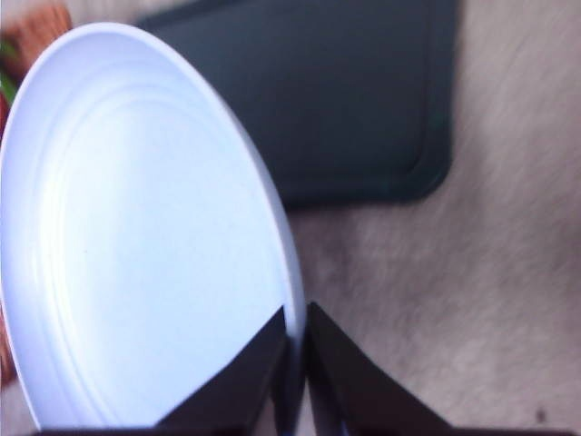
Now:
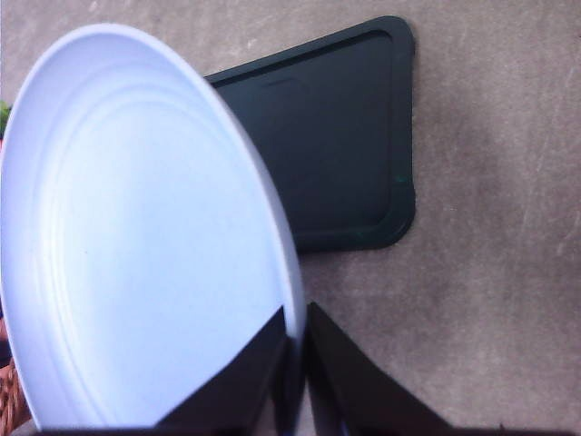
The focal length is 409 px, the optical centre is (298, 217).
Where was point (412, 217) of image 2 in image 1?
[447, 170]
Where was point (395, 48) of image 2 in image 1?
out of view
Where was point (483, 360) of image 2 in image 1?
[524, 336]
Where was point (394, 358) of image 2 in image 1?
[417, 330]
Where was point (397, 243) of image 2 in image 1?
[427, 199]
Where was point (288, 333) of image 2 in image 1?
on the gripper
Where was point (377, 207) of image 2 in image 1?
[405, 155]
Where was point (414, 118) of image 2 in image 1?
[456, 46]
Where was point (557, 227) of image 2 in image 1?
out of view
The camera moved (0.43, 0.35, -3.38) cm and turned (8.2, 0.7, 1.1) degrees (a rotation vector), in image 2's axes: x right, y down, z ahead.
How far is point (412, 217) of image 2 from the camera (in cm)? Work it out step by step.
Match in image 1: (447, 170)
Lens distortion: small
Corrected for the turn = (447, 170) rotated by (-8.2, -0.7, -1.1) degrees = (440, 226)
Disparity in x = 440 − 412 = 28 px
Pixels from centre = 440 − 298 = 142 px
Depth = (focal length × move right − pixels from centre × move ahead) / disparity = (409 × 0.43 − 142 × (-3.38)) / 28 = (175.87 − (-479.96)) / 28 = 655.83 / 28 = 23.4 cm
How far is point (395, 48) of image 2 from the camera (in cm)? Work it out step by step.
Match in image 1: out of view, so can't triangulate
Estimated depth ≈ 27.1 cm
